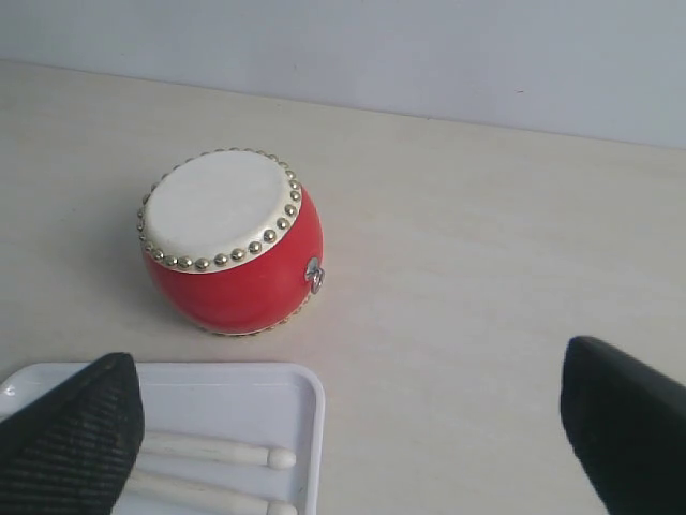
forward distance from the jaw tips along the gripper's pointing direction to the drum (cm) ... 24.8
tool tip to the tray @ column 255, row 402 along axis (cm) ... 22.7
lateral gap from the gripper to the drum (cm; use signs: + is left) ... +7.7
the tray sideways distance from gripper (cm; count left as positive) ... +6.3
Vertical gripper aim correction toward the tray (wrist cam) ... down
